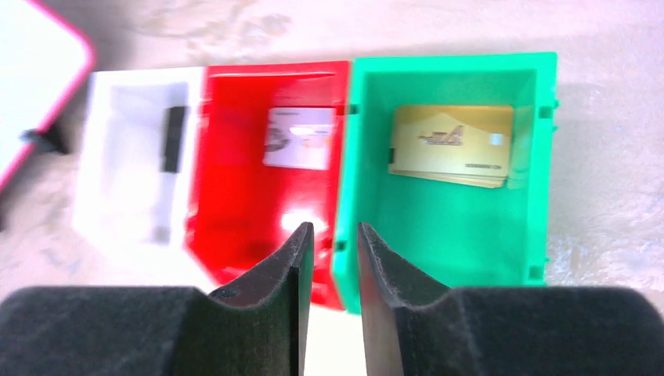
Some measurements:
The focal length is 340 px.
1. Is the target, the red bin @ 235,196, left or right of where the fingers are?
left
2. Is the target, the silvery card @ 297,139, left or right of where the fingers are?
left
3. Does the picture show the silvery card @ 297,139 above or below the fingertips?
above
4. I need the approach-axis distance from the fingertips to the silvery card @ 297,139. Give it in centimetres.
15.9cm
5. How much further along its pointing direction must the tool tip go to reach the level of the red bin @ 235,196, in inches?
4.0in
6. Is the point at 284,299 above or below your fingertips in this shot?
below
